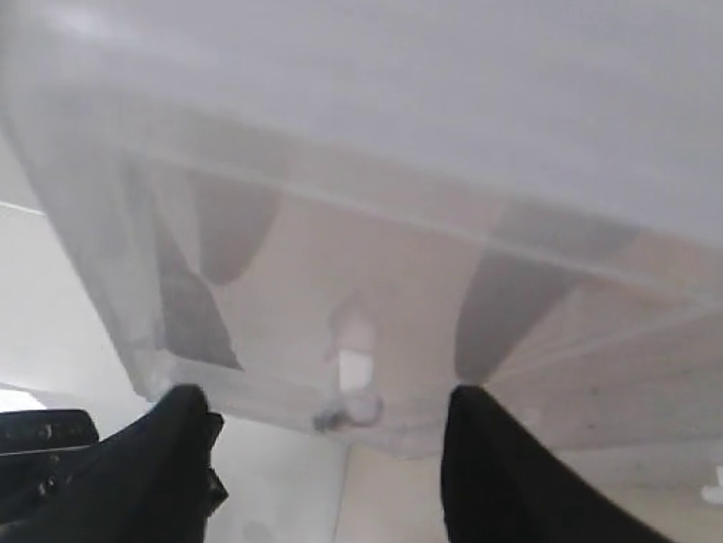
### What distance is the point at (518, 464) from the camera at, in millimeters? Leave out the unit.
92

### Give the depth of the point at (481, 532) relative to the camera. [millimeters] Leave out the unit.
95

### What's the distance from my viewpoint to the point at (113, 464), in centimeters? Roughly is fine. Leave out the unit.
9

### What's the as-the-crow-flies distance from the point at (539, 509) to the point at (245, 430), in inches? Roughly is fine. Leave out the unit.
34

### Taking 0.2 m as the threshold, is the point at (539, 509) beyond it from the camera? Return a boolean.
false

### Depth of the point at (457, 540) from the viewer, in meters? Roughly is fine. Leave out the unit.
0.10

